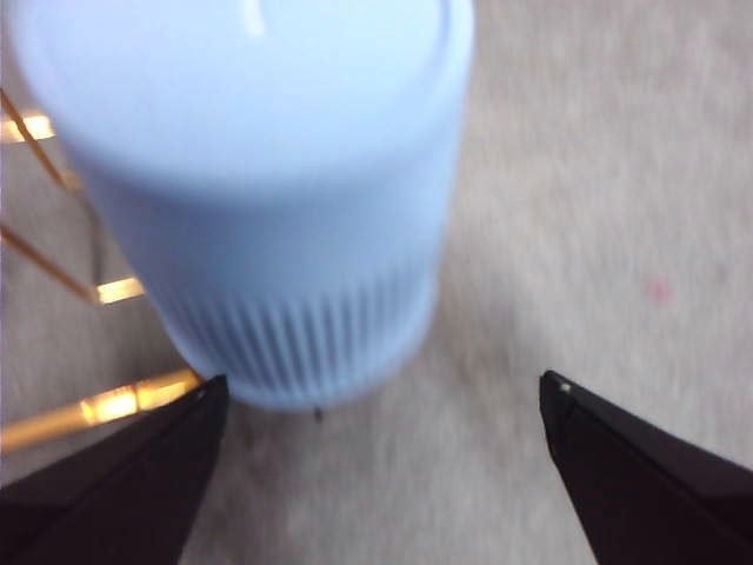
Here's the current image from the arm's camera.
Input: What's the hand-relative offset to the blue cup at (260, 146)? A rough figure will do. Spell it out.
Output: Two centimetres to the left, six centimetres up, four centimetres back
